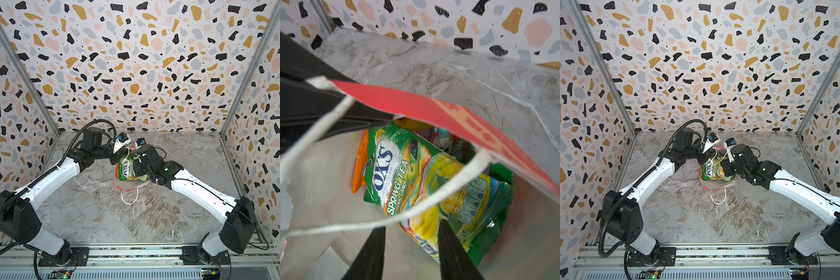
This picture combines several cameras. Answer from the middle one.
<question>Tell me the distance from the viewpoint to the orange packet @ (360, 164).</question>
<answer>0.220 metres</answer>
<question>Check the photo: how much farther is pixel (489, 72) than pixel (517, 124)?</question>
<answer>0.066 metres</answer>
<question>Camera-to-pixel (288, 99) range?</question>
<answer>0.058 metres</answer>
<question>How far away from the viewer does pixel (465, 16) sit?</question>
<answer>0.416 metres</answer>
<question>distance camera the green packet @ (410, 174)</question>
<answer>0.172 metres</answer>
<question>If I'm looking through this camera, how far away is pixel (477, 72)?</question>
<answer>0.429 metres</answer>
<question>I want to know how far pixel (353, 52) is from the camera.</question>
<answer>0.515 metres</answer>
